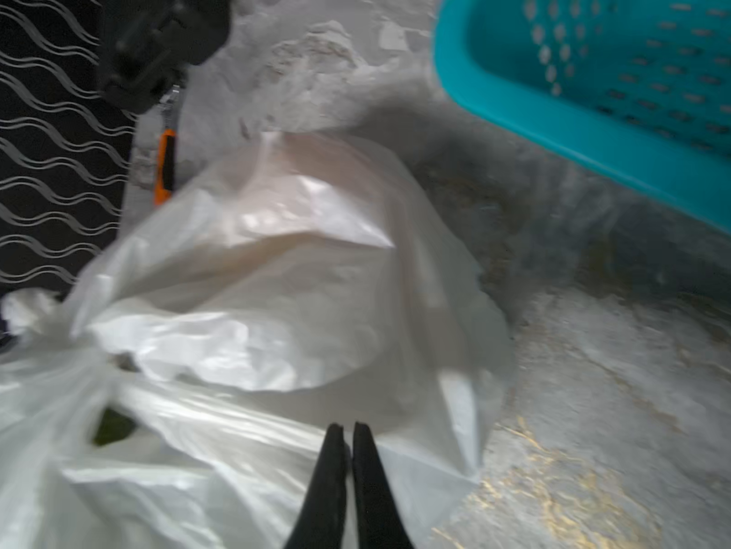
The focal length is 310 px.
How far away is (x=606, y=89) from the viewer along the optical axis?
172 millimetres

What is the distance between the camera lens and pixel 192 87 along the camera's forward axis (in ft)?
1.243

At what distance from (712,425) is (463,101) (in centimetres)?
18.2

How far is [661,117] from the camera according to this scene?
0.162 m

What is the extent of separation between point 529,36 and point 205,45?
38.8 cm

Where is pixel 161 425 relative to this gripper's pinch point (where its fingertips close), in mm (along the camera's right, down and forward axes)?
(-82, 8, 28)

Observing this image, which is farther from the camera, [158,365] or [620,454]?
[620,454]

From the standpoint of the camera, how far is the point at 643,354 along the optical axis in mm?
163

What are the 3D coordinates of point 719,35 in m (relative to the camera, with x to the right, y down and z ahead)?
(0.174, -0.110, 0.155)

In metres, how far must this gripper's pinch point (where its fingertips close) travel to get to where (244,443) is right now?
0.052

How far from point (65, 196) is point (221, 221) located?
0.545m

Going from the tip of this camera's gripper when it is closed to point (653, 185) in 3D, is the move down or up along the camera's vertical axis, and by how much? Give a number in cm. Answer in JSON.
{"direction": "up", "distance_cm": 7.2}

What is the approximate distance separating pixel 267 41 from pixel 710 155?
36.7 cm

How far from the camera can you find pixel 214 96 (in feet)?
1.172

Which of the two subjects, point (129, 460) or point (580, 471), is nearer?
point (129, 460)

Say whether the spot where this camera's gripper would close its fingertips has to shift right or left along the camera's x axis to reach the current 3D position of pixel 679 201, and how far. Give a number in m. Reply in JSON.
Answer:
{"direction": "right", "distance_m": 0.086}

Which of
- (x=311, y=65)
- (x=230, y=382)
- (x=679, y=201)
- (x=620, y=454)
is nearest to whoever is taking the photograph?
(x=679, y=201)

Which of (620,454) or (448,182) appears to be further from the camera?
(448,182)

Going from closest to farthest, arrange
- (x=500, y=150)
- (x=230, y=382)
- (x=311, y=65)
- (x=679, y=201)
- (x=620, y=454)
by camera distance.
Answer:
(x=679, y=201) → (x=230, y=382) → (x=620, y=454) → (x=500, y=150) → (x=311, y=65)

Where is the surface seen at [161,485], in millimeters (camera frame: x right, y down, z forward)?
(-84, 81, 125)

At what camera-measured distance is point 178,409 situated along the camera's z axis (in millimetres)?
121

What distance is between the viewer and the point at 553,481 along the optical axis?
17.7 centimetres

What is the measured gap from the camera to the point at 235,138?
1.091 ft

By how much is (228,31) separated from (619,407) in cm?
48.2

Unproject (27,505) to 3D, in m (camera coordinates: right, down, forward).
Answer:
(-0.132, 0.084, 0.117)

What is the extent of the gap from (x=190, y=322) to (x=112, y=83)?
0.481 metres

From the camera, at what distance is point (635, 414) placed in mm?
162
